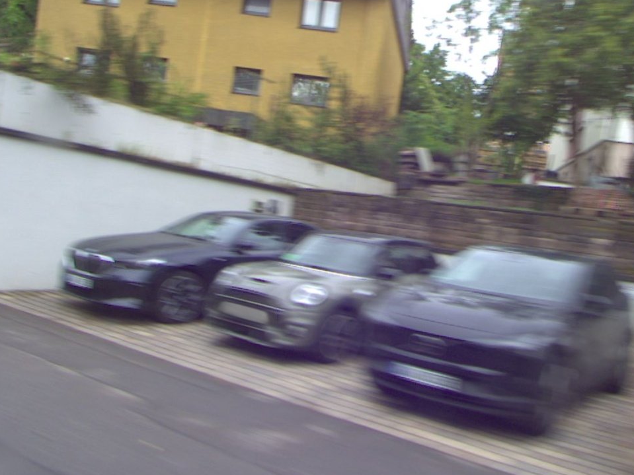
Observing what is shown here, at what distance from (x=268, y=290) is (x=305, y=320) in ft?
1.87

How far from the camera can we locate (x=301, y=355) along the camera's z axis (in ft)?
24.9

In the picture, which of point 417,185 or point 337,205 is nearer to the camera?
point 337,205

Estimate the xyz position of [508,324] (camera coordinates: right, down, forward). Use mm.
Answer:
(1579, 684, 5236)

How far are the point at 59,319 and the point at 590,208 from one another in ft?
25.4

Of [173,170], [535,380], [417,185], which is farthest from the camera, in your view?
[417,185]

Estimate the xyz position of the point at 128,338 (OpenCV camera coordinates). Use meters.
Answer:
(-2.09, 1.09, 7.47)

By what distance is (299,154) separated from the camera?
47.9 feet

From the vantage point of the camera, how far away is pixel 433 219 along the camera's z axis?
11841 mm

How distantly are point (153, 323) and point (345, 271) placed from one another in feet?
8.78

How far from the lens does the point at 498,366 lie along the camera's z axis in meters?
4.99

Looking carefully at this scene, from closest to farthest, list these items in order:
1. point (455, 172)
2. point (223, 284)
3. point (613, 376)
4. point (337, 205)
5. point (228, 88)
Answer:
point (613, 376) < point (223, 284) < point (337, 205) < point (455, 172) < point (228, 88)

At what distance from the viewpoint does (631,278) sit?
30.5 feet

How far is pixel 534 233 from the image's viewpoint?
10.6 meters

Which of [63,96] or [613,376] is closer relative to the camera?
[613,376]

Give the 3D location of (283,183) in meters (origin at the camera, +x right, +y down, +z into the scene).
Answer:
(-0.70, -1.11, 14.08)

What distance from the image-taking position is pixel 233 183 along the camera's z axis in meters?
12.7

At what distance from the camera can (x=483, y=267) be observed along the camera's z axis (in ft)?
24.4

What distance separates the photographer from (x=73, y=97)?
385 inches

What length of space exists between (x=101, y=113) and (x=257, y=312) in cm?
523

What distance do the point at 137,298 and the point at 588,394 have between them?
5.40m

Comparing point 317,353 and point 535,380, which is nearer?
point 535,380

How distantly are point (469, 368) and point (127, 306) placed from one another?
4712mm
